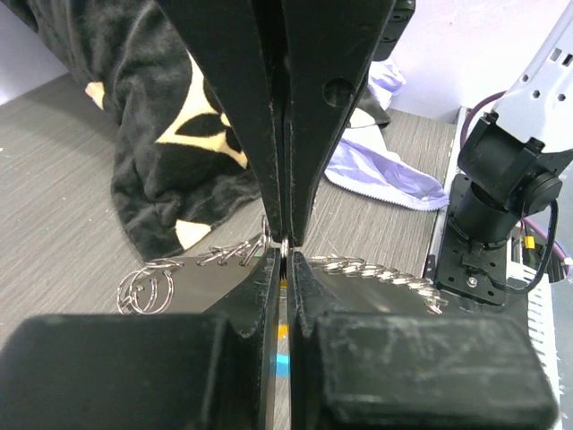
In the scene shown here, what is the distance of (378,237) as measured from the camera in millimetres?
418

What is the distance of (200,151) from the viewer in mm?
403

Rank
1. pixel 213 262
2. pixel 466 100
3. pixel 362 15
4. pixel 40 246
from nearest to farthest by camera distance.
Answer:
1. pixel 362 15
2. pixel 213 262
3. pixel 40 246
4. pixel 466 100

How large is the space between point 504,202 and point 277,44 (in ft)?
1.047

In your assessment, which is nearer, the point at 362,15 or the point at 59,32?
the point at 362,15

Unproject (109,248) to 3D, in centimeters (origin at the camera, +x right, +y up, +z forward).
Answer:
(-19.9, -3.6, 39.2)

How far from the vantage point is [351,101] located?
0.093m

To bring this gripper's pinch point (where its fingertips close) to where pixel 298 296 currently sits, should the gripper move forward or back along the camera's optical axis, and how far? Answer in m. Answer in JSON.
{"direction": "back", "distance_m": 0.057}

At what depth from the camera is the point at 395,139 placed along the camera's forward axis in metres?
0.557

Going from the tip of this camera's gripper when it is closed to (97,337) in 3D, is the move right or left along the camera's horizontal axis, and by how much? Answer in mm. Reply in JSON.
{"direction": "left", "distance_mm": 16}

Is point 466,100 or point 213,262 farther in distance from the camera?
point 466,100

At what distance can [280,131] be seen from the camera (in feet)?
0.347

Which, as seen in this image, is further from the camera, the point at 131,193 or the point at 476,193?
the point at 131,193

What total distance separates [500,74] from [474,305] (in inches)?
16.90

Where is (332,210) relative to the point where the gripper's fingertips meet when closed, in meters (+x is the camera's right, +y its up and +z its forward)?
(0.061, 0.024, 0.296)

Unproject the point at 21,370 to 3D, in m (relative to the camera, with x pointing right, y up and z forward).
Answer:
(-0.024, -0.014, 0.031)

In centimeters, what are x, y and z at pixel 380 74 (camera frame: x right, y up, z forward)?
(15.8, 23.9, 58.8)

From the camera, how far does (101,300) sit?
348mm

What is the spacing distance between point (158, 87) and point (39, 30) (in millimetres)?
217

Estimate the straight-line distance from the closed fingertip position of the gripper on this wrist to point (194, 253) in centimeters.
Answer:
26.3

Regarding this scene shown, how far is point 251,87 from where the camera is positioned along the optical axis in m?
0.091

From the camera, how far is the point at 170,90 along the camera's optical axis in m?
0.382

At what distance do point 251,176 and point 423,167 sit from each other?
0.254 meters

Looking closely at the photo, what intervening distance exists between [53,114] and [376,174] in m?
0.524

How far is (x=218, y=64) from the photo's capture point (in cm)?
8.6

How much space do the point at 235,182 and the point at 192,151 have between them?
0.243 ft

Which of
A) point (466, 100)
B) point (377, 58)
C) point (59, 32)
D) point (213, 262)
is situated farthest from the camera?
point (466, 100)
